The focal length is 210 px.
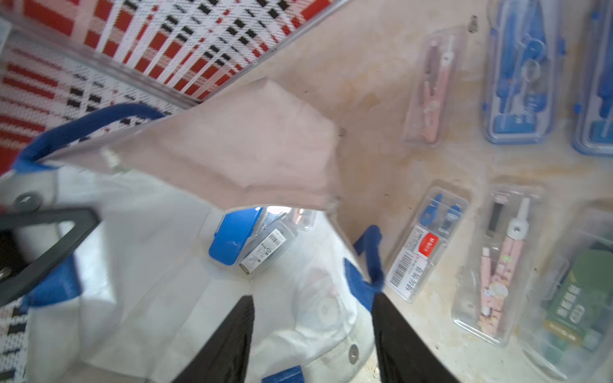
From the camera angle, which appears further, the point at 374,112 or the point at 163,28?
the point at 163,28

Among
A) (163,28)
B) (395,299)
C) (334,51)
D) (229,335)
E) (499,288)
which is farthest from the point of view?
(163,28)

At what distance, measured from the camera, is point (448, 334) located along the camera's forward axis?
22.7 cm

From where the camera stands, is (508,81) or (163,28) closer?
(508,81)

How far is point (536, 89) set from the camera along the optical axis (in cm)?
21.4

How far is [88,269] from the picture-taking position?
0.20 metres

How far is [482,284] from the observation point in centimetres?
21.2

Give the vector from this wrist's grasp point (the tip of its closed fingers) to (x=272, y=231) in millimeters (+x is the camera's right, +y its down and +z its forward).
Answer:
(-54, 13, 252)

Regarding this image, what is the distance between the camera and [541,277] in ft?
0.62

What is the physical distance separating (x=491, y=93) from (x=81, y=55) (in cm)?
85.6

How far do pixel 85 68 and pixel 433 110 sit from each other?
82.1 centimetres

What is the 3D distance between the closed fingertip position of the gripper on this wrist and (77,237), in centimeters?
21.6

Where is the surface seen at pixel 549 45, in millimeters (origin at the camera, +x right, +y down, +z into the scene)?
(244, -135, 215)

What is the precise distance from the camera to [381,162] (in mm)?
305

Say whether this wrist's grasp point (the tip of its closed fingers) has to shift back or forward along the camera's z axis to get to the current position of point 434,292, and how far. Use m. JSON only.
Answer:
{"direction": "forward", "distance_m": 0.145}

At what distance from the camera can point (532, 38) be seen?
0.22 meters

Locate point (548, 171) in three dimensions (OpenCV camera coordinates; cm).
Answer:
(23.1, -1.6, 20.4)

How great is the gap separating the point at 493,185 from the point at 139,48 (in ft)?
2.59

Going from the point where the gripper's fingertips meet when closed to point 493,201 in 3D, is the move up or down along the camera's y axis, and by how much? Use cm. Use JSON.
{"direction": "up", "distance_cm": 3.9}

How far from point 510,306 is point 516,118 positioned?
171mm

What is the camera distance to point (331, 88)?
0.39 meters

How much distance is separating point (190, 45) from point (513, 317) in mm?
756

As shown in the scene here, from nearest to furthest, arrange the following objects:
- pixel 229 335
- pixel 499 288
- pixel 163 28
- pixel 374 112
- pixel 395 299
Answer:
1. pixel 229 335
2. pixel 499 288
3. pixel 395 299
4. pixel 374 112
5. pixel 163 28

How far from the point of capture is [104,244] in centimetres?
20.4

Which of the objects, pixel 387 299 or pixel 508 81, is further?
pixel 508 81

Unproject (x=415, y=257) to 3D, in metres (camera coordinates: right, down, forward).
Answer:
(0.131, 0.076, 0.258)

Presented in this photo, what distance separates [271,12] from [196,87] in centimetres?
35.3
